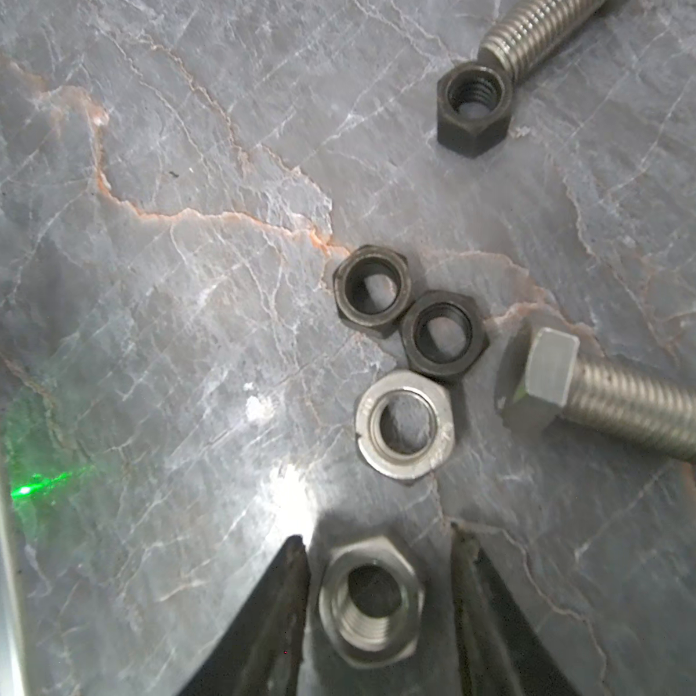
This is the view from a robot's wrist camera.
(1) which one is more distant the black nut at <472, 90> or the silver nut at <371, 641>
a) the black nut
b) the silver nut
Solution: a) the black nut
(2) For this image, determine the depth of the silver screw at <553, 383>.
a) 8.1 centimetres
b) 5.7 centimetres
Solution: a) 8.1 centimetres
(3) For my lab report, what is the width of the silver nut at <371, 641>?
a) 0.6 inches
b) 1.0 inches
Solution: b) 1.0 inches
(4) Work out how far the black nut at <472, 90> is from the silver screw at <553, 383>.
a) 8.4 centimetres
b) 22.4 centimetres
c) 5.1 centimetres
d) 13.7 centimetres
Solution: a) 8.4 centimetres
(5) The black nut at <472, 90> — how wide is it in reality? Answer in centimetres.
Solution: 2.0 centimetres
